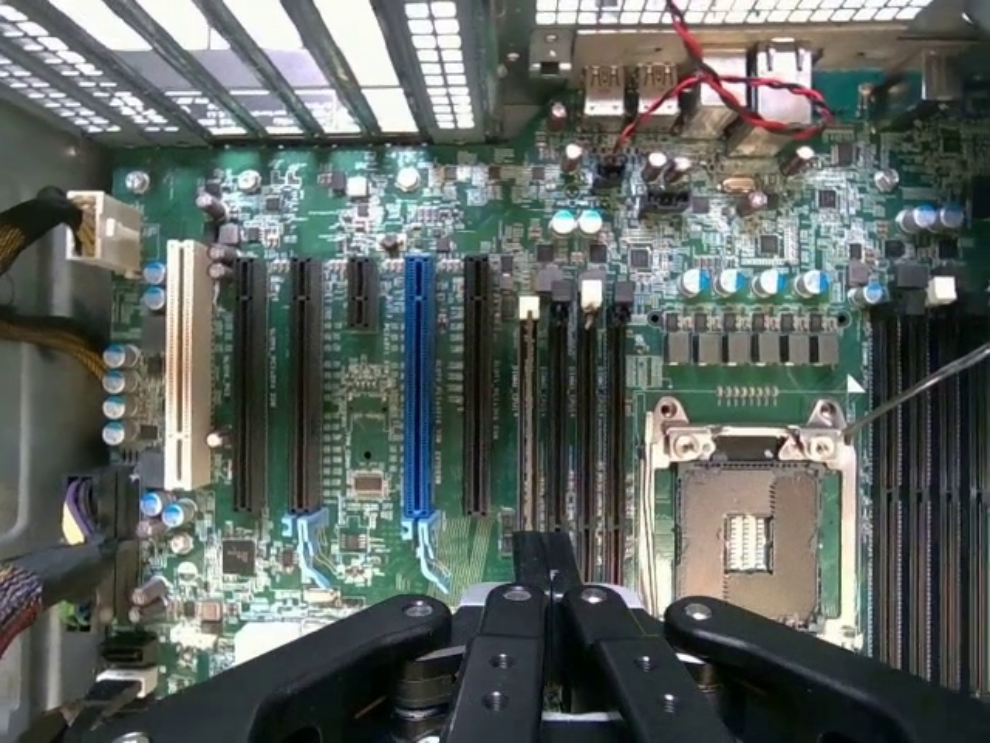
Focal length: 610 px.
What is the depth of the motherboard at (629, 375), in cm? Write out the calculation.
Physical size ≈ 29.1 cm
Endpoints: (108, 399), (934, 362)
Size in the image = √((934 - 108)² + (399 - 362)²) = 827 px
Distance from the camera = focal length × physical size / size in the image = 610 × 29.1 / 827 = 21.5 cm
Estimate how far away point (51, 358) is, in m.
0.203
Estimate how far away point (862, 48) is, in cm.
19.0
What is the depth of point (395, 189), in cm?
22.0
